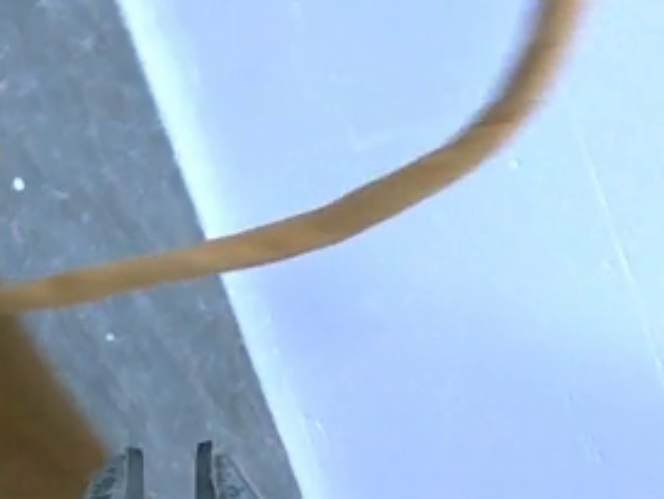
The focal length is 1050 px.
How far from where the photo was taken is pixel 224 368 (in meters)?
0.666

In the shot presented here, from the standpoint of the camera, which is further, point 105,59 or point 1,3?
point 105,59

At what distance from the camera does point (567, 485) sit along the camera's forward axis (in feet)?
2.127

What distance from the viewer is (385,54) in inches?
25.84

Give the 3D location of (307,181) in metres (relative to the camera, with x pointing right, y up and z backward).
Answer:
(-0.018, 0.043, -0.690)

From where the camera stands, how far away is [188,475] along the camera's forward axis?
60.2 cm

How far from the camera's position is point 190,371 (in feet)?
2.087

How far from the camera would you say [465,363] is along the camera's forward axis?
0.663 meters

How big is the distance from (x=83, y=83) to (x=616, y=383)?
0.360 metres

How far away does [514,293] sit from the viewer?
0.645 meters

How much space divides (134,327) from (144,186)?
0.098m

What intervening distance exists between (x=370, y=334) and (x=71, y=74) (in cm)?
24.8

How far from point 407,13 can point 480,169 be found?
0.101 metres

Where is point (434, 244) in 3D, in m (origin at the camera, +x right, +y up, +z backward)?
(0.060, 0.002, -0.661)

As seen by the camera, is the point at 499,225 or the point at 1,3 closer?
the point at 1,3

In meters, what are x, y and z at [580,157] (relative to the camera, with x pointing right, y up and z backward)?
(0.135, 0.050, -0.619)

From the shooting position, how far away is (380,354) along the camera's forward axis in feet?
2.249

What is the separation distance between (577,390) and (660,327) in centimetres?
5.9

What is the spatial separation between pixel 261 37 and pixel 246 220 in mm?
118

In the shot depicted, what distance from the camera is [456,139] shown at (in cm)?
63.1
